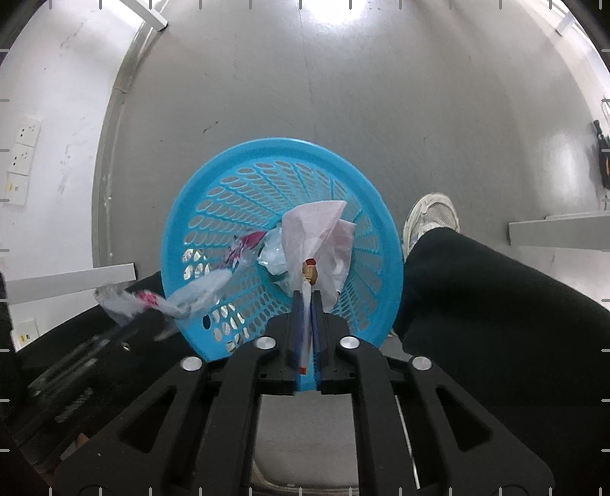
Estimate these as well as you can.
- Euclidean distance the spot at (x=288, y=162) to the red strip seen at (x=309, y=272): 6 inches.
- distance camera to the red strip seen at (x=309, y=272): 5 inches.
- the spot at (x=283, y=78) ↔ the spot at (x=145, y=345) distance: 23 inches.
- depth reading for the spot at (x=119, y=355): 3 inches.
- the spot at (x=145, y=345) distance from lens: 4 inches.
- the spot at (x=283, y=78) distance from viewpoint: 18 inches.
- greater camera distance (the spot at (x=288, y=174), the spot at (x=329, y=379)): The spot at (x=288, y=174).
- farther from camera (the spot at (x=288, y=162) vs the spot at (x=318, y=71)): The spot at (x=318, y=71).
